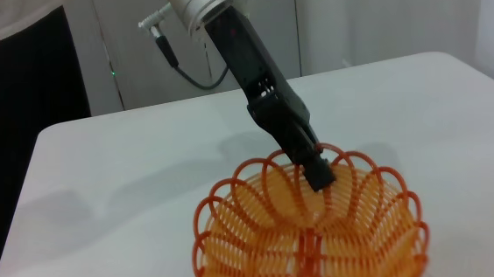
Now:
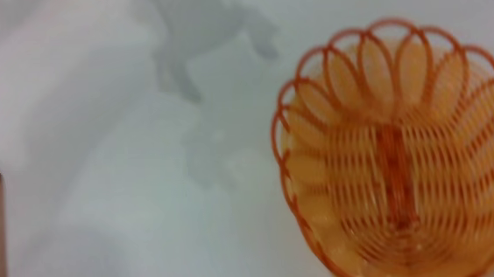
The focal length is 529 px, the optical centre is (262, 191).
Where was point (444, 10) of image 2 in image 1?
[450, 247]
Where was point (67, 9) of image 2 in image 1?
[102, 215]
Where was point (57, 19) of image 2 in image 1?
[91, 223]
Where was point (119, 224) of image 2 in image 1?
out of view
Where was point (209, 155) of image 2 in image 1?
out of view
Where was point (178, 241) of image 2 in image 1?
out of view
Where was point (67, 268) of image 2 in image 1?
out of view
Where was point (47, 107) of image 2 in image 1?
out of view
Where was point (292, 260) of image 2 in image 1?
out of view
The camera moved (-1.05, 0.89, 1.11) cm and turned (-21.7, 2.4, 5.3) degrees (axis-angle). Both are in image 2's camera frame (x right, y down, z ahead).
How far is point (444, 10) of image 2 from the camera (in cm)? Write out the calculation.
Same point in image 1: (450, 247)
Lens distortion: small
With the camera's turn undone = (450, 247) rotated by (21.7, -2.4, -5.3) degrees = (427, 26)
Parallax in x = 427 − 444 = -17 px
Pixels from centre = 427 − 262 = 165 px
Depth = (focal length × move right − pixels from centre × move ahead) ÷ parallax = (529 × (-1.05) − 165 × 1.11) ÷ (-17) = (-555.45 − 183.15) ÷ (-17) = -738.6 ÷ (-17) = 43.4 cm
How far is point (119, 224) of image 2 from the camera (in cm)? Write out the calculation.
Same point in image 1: out of view, so can't triangulate
Estimated depth ≈ 35.2 cm
